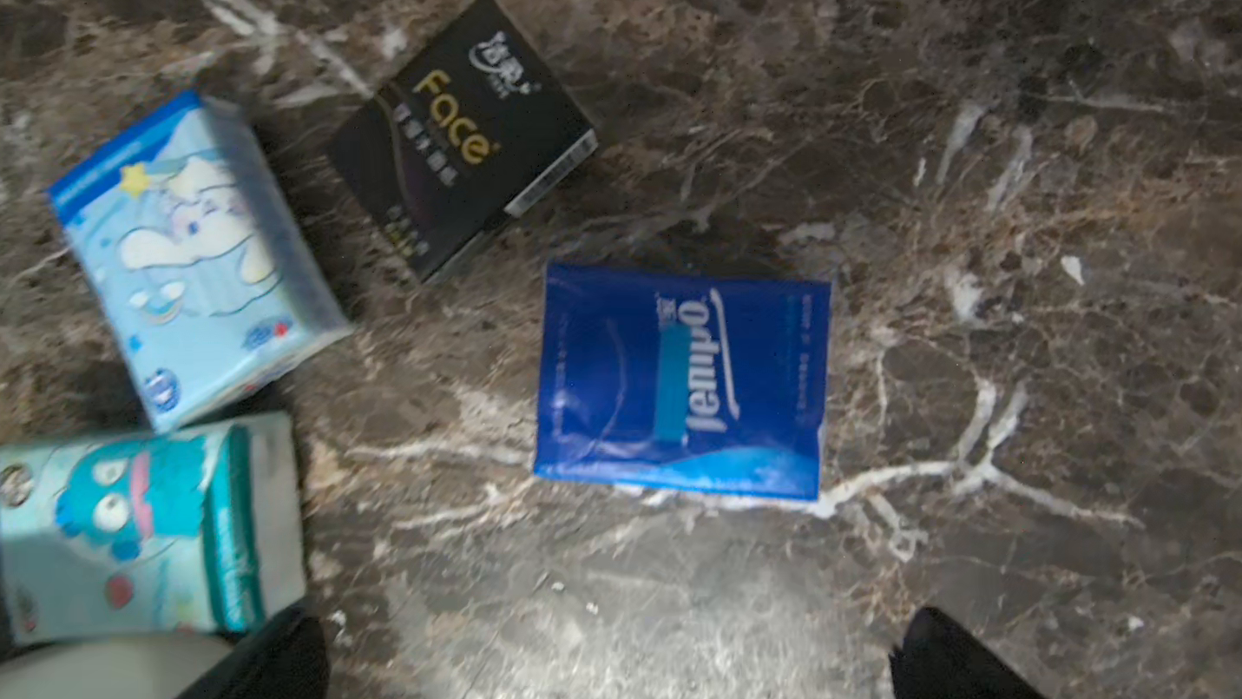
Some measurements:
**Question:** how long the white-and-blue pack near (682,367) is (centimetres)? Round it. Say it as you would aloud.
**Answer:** Seven centimetres.

